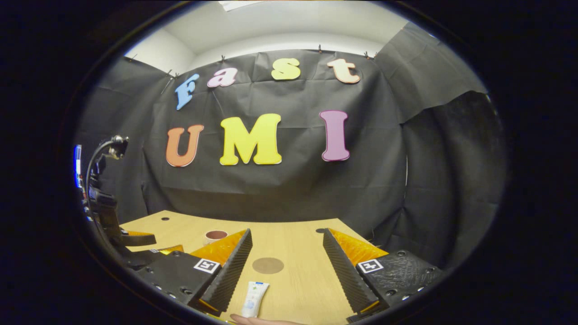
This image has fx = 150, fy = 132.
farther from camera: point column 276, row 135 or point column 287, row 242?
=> Point column 276, row 135.
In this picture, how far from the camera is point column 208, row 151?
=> 0.740 m.
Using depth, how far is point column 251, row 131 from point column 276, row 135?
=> 0.142 m.
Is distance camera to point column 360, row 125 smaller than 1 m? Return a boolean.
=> True
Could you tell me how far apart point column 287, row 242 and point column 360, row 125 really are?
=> 0.735 m.
